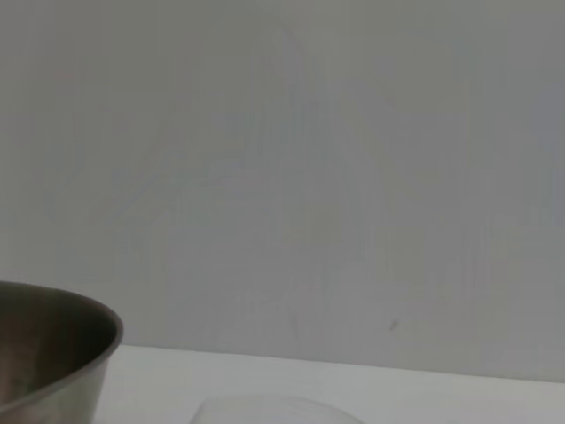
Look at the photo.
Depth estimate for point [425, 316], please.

about 45.9 cm

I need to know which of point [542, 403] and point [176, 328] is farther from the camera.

point [176, 328]

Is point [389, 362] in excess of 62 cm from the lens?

nope

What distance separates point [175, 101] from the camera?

about 45.5 cm

